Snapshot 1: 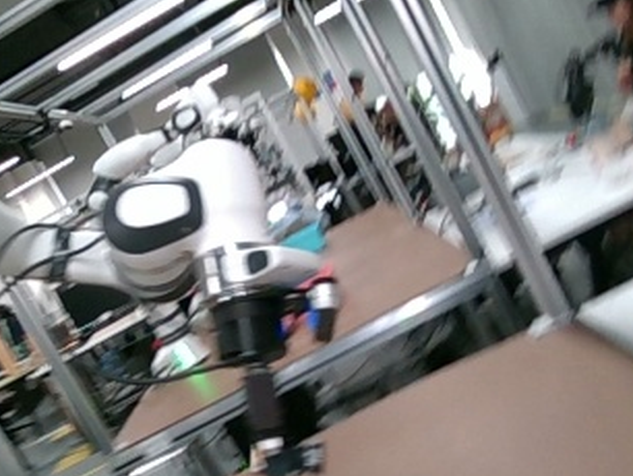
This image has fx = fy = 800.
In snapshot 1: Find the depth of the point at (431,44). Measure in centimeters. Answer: 145cm
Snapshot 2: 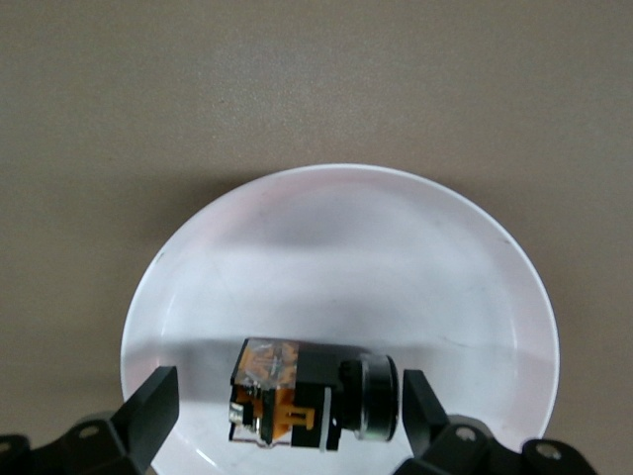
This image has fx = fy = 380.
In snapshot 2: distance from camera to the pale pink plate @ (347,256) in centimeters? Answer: 17cm
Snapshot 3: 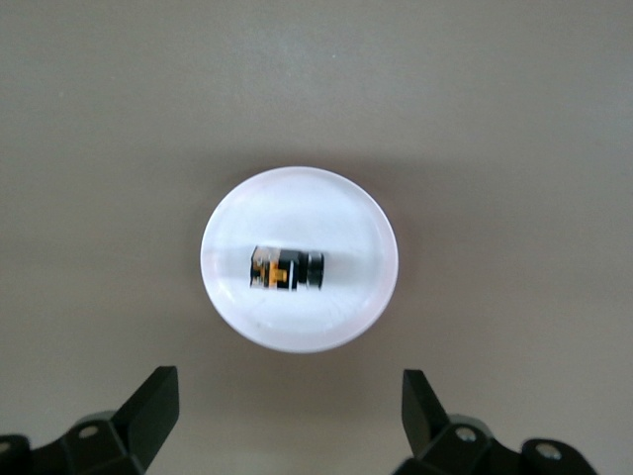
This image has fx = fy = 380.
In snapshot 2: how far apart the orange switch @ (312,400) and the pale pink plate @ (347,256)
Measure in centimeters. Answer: 6cm
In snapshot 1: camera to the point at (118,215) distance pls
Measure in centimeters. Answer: 79cm
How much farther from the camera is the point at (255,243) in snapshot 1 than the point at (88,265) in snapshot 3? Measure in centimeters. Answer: 44cm
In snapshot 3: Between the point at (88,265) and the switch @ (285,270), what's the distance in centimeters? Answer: 21cm
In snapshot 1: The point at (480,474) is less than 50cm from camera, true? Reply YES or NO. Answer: NO
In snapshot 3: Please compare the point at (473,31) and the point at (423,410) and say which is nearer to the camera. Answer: the point at (423,410)
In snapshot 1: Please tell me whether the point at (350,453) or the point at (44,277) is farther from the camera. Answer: the point at (350,453)
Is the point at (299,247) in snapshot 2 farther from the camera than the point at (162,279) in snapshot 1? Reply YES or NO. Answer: NO
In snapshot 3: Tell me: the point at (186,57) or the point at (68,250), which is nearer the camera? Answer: the point at (186,57)
